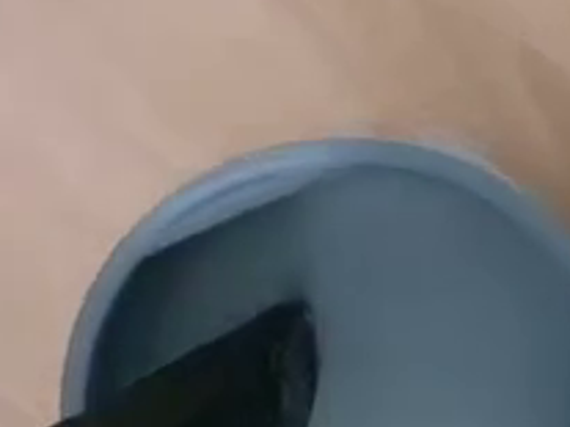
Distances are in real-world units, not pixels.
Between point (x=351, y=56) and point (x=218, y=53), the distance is 0.03 m.
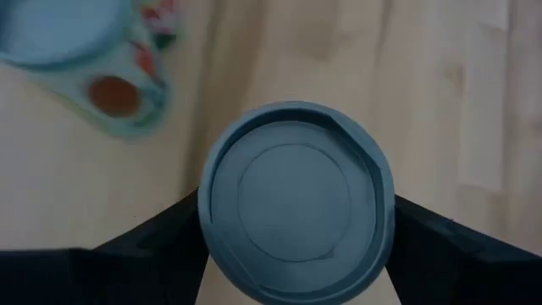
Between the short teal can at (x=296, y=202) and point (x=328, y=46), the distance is 0.22 m.
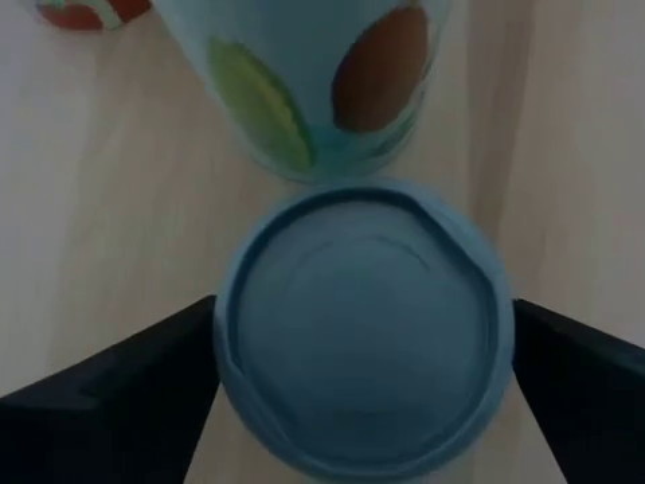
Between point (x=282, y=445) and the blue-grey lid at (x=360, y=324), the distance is 0.03 m.
